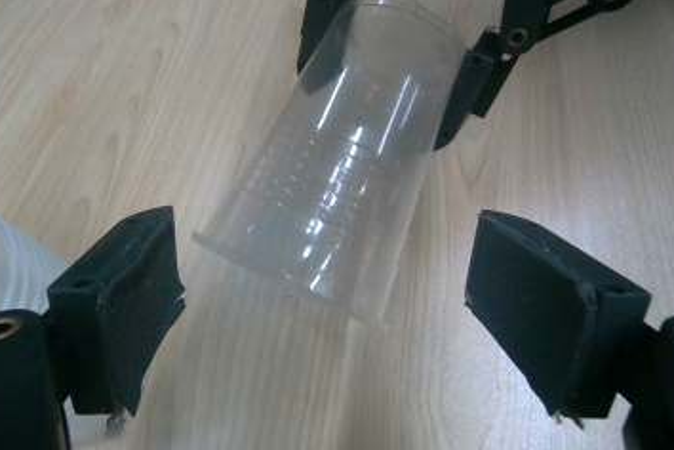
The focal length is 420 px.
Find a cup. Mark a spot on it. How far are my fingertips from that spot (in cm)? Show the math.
Where the fingertips would meet: pixel (320, 249), depth ≈ 11.4 cm
Cup: pixel (309, 225), depth ≈ 11.9 cm
Forward = object depth - fingertip depth = 11.9 - 11.4 = 0.5 cm
Right of the fingertips ≈ -0.3 cm
Down from the fingertips ≈ -0.6 cm
Distance = √(forward² + right² + down²) = √(0.5² + (-0.3)² + (-0.6)²) = 0.8 cm
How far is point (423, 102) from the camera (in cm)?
13.2
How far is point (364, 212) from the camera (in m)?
0.12
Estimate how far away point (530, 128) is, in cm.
21.8
